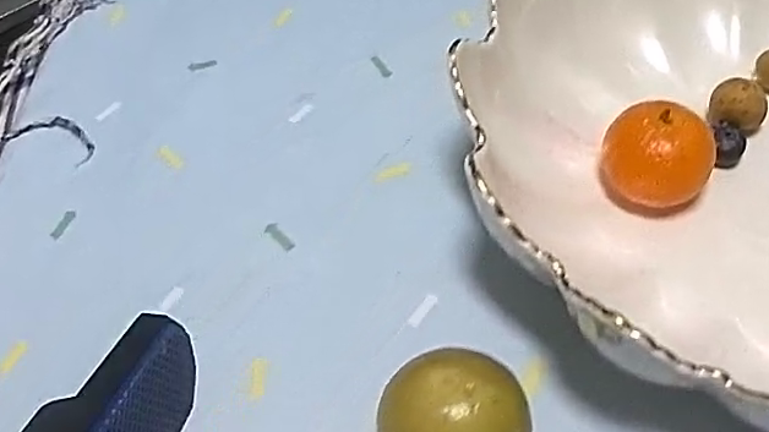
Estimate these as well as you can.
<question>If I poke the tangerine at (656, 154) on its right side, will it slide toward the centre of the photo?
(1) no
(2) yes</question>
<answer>2</answer>
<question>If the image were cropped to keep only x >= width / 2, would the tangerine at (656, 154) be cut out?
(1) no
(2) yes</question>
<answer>1</answer>
